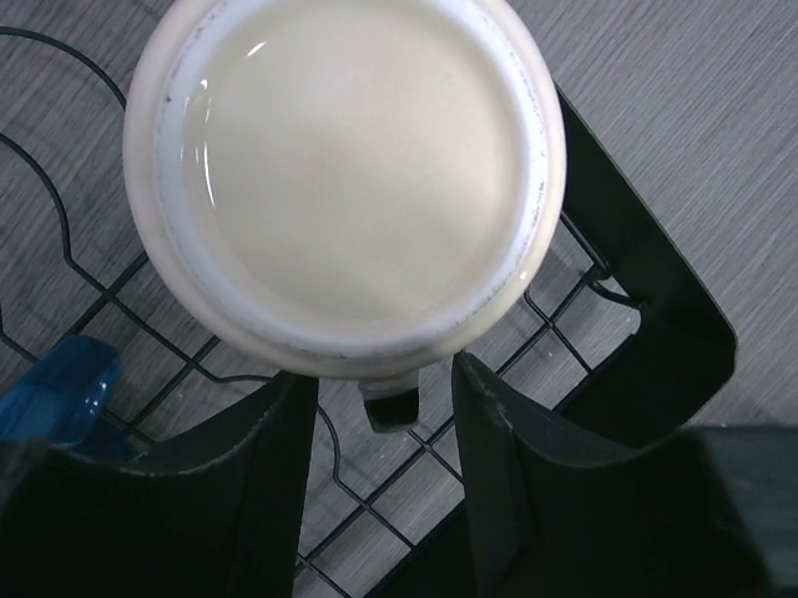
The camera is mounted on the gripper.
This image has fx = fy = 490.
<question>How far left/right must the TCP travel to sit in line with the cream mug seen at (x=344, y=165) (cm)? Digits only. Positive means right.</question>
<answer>-0.7</answer>
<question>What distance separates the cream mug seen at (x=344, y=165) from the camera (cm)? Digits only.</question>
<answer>9.1</answer>
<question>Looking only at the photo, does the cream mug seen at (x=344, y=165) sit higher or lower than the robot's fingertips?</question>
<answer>higher</answer>
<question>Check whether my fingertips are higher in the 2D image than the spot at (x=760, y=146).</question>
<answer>no</answer>
